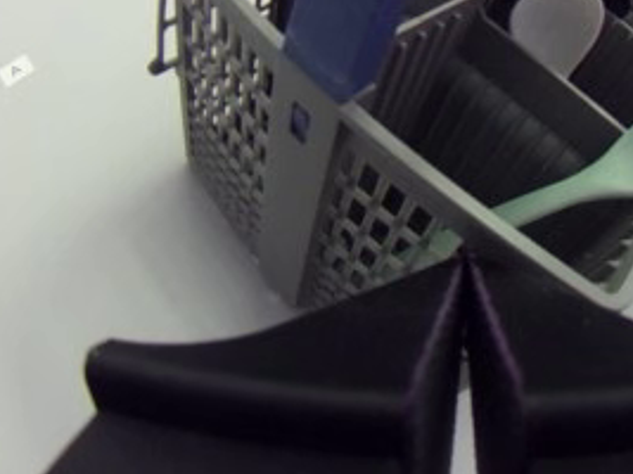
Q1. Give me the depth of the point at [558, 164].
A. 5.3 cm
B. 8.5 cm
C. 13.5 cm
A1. C. 13.5 cm

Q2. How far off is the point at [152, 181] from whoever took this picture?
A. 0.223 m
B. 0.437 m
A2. A. 0.223 m

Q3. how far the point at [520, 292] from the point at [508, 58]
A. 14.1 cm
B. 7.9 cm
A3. B. 7.9 cm

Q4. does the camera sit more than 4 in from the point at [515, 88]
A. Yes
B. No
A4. A. Yes

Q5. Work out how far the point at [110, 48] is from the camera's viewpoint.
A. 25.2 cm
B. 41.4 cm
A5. A. 25.2 cm

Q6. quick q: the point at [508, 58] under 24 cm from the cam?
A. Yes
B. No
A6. A. Yes

